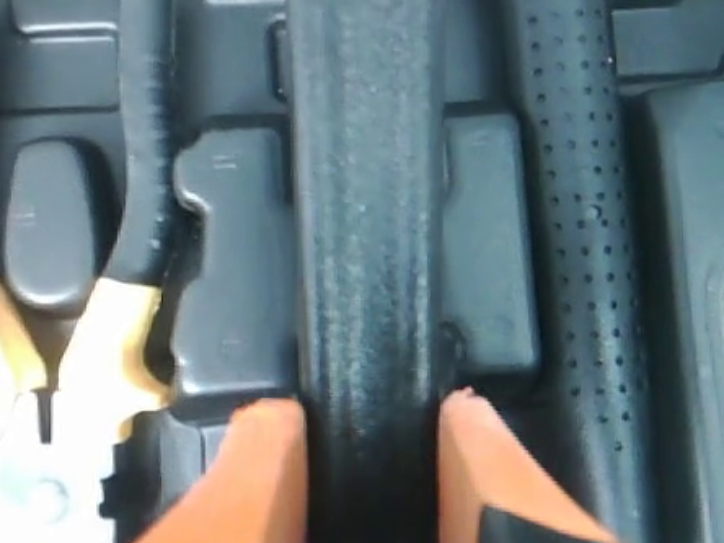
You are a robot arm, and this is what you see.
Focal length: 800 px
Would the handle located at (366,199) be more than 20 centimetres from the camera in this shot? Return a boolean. false
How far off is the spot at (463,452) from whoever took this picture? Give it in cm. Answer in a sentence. Along the camera's viewing axis, the spot at (463,452) is 9.8 centimetres out.
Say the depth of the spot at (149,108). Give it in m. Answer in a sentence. The distance from the camera to the spot at (149,108) is 0.155 metres.
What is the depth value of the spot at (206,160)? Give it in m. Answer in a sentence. The distance from the camera to the spot at (206,160) is 0.151 metres.
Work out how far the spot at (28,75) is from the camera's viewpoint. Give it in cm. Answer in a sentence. The camera is separated from the spot at (28,75) by 16.2 centimetres.
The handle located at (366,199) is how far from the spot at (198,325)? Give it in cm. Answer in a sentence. The real-world distance between the spot at (198,325) and the handle located at (366,199) is approximately 5.8 centimetres.
